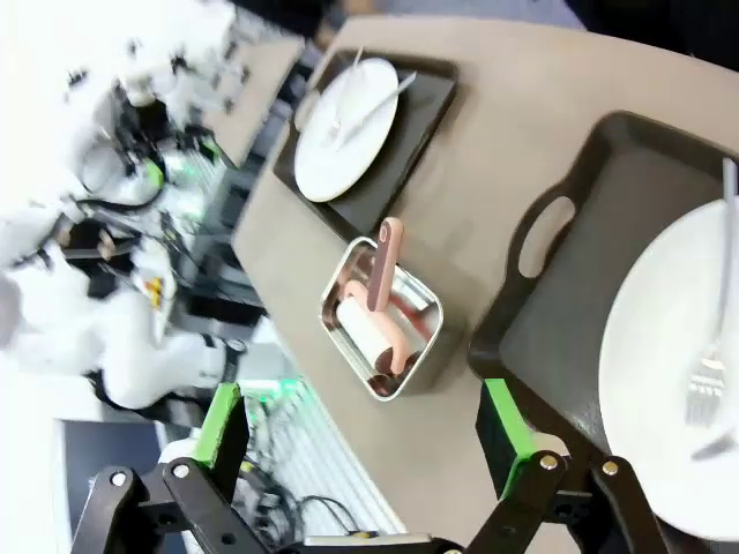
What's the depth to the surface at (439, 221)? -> 0.493 m
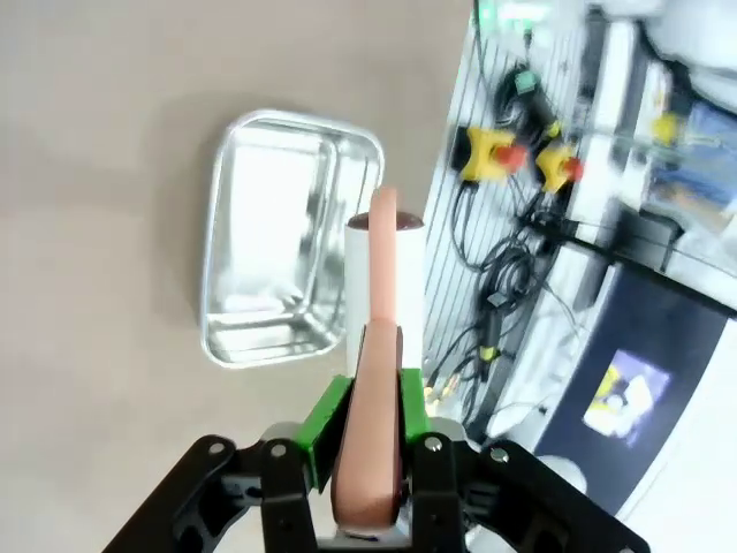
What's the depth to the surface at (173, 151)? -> 0.260 m
